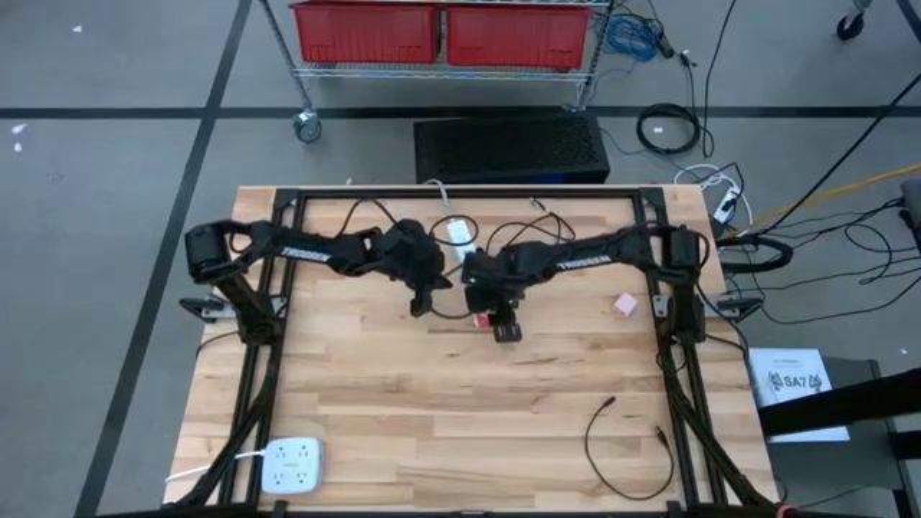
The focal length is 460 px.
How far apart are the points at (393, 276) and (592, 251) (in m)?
0.404
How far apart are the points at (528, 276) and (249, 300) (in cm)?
51.1
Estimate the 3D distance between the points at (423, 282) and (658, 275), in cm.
45.8
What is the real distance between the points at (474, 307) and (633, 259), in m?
0.331
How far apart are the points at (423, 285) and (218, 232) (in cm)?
39.9
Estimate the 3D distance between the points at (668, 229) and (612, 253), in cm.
10.2
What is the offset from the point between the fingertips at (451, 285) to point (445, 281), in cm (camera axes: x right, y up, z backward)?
-1.2, 1.0, 1.5
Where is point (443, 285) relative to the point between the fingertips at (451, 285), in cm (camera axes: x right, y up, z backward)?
-1.5, 0.2, 2.8
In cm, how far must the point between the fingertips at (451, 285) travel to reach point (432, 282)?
7.7
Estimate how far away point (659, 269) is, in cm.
69.4
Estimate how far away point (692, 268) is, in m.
0.692
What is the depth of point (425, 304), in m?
0.916
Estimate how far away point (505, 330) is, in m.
0.923
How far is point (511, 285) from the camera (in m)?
0.832
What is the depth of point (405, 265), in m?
0.925
